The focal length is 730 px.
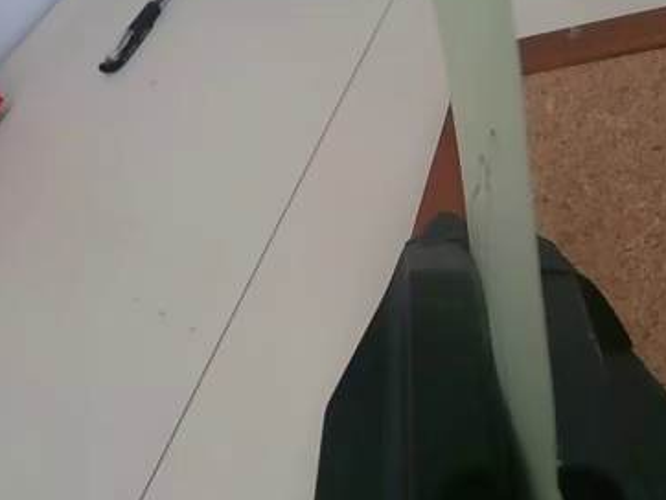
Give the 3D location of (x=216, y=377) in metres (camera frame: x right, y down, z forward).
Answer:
(-0.037, 0.041, 0.245)

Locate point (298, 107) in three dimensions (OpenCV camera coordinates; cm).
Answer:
(-1.5, -6.3, 32.0)

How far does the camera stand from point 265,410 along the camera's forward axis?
8.84 inches

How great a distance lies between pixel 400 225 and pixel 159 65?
25.3 cm

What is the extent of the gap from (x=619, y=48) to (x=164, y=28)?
13.15 inches

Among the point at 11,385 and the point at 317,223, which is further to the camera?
the point at 11,385

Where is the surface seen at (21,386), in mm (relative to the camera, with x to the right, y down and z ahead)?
(-121, 53, 302)

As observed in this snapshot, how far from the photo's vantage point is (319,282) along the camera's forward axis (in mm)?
246

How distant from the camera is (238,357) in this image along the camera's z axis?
9.64 inches

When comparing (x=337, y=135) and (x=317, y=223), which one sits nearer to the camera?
(x=317, y=223)

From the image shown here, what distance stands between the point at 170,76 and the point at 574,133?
0.902 ft

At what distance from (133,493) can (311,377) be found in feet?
0.218

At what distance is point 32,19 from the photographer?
0.639 m

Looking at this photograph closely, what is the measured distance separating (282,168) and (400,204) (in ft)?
0.232

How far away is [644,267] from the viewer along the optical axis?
0.554 ft

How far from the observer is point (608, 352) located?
66mm

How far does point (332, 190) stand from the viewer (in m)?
0.272

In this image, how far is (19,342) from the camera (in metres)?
0.324

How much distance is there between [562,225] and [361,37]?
173 millimetres

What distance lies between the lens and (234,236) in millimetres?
287
